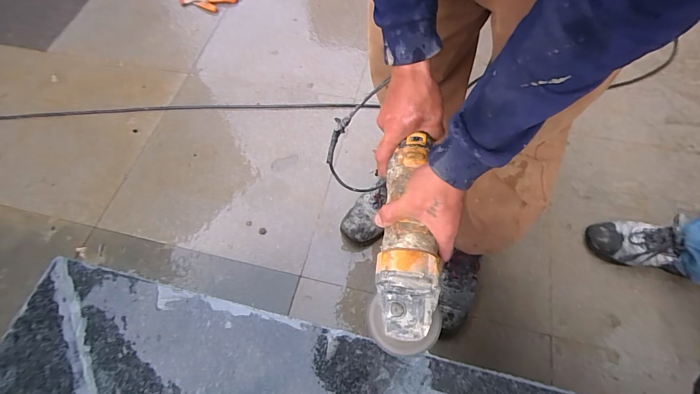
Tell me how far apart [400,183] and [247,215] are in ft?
2.14

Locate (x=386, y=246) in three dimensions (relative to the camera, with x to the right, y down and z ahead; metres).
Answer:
(0.041, 0.057, 0.405)

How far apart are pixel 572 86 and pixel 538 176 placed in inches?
14.09

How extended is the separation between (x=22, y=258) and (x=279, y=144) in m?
0.77

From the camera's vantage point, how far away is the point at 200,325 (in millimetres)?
455

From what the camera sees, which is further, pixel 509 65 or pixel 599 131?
pixel 599 131

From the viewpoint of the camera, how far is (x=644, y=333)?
0.79 meters

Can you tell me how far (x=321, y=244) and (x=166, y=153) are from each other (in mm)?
570

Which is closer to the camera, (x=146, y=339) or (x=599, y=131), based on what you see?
(x=146, y=339)

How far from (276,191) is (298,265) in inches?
8.92

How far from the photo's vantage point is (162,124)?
1138 mm

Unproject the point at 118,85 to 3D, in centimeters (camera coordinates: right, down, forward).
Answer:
(-78.6, -37.9, 119.7)

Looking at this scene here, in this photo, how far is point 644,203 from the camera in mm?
921

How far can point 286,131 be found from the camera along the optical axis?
42.84 inches

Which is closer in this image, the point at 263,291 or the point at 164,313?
the point at 164,313

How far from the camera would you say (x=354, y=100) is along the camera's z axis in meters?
1.14

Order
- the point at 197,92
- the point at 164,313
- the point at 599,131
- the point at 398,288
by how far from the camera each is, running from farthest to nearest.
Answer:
1. the point at 197,92
2. the point at 599,131
3. the point at 164,313
4. the point at 398,288

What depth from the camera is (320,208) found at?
0.97m

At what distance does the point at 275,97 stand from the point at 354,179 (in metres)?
0.40

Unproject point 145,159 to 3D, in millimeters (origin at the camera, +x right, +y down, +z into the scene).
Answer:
(-618, -114, 1070)

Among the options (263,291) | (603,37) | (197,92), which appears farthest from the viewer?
(197,92)

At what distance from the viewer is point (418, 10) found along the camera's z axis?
0.38 m

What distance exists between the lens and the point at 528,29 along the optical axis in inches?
11.82
